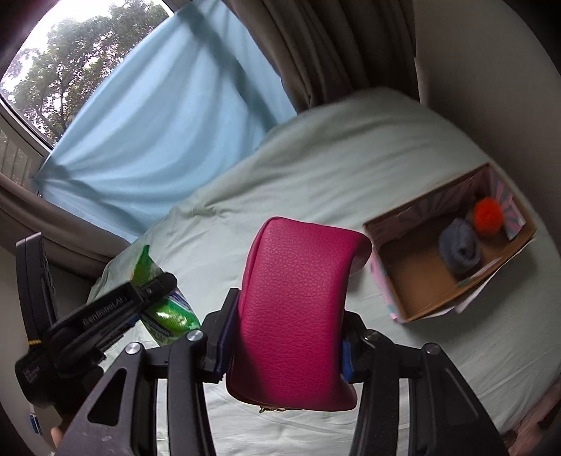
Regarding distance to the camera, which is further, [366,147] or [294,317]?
[366,147]

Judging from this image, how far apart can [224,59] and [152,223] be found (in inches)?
36.83

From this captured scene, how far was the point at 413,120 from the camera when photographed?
45.8cm

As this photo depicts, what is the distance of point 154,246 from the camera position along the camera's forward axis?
0.757 m

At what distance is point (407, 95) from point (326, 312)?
0.959 metres

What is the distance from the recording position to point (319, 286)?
0.275 feet

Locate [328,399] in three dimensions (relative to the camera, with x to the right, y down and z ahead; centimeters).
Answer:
(2.0, 6.7, 7.1)

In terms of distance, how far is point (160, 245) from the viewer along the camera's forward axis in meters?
0.734

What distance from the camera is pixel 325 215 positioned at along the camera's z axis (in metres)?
0.483

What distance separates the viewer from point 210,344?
0.226 ft

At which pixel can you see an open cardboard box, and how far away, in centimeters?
[414, 280], 33.4 centimeters

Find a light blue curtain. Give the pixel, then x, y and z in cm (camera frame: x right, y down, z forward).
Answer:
(147, 133), at (-56.2, -44.9, 69.8)

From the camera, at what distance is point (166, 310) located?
15.4cm

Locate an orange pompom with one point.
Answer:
(487, 218)

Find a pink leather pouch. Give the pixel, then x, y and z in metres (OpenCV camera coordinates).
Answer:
[294, 309], at (0.006, 0.027, 0.082)

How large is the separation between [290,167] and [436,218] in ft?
1.317

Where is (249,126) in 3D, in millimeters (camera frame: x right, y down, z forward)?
(-138, -501, 853)

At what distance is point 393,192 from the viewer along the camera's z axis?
42.5cm

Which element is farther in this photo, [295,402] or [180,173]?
[180,173]

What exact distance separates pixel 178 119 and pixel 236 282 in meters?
0.702

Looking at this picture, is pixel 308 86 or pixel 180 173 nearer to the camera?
pixel 308 86
